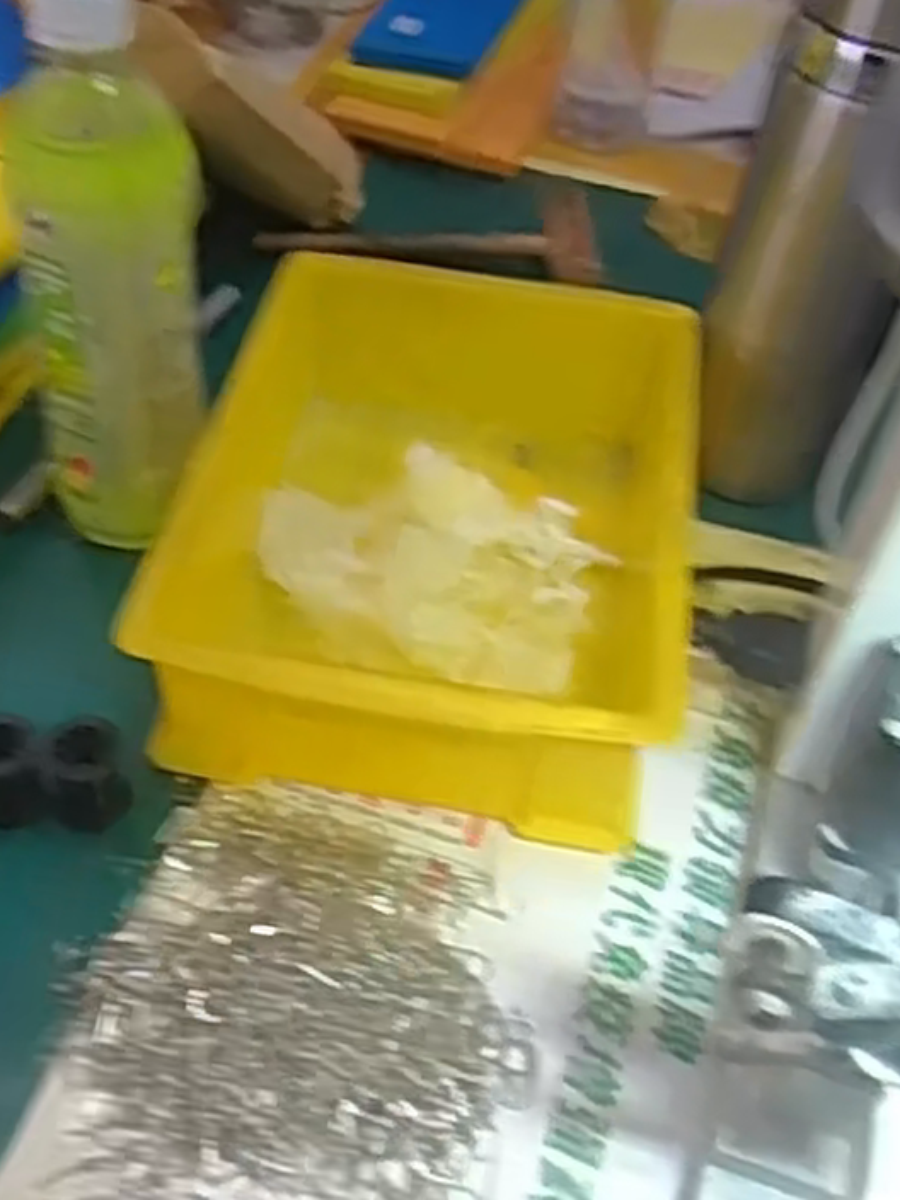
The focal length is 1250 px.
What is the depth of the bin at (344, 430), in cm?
49.3
